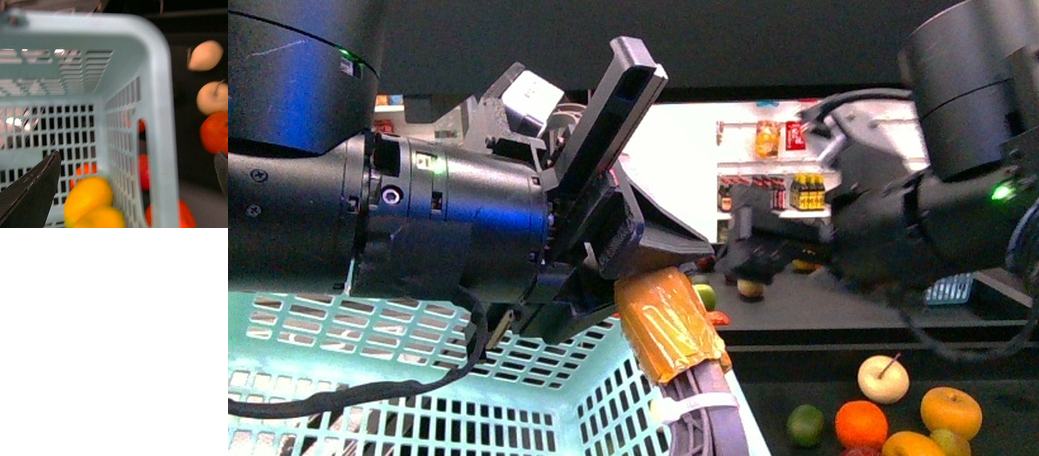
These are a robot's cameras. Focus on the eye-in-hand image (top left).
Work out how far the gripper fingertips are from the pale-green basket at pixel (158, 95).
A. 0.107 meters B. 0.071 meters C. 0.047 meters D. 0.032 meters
B
